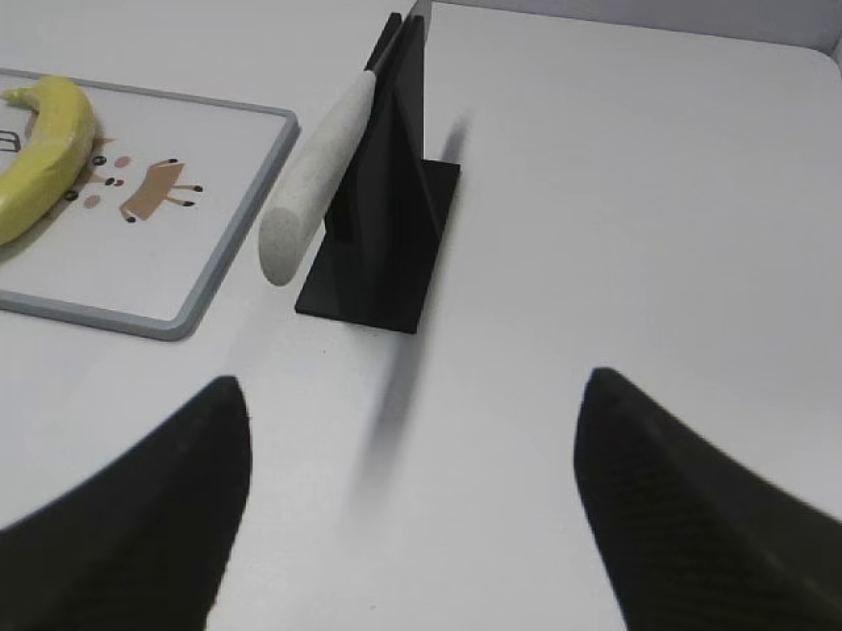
Does reaching the knife at (305,193) mean moving the hand left or right?
Left.
How far should the end effector advance along its axis to be level with the knife at (305,193) (m)?
About 0.151m.
vertical offset, wrist-cam image, gripper line to the knife at (305,193)
Measure in m.
0.002m up.
